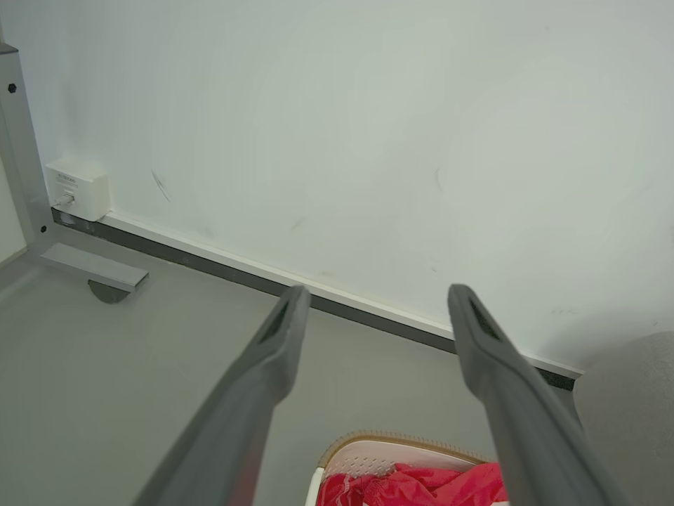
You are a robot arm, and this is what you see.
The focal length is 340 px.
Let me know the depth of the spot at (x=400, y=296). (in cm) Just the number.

72.0

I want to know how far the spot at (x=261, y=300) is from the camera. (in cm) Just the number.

75.3

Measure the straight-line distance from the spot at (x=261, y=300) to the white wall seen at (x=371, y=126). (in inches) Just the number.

16.7

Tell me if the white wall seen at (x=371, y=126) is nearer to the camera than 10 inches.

No

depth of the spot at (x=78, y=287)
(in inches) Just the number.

25.9

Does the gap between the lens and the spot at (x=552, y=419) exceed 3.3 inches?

No

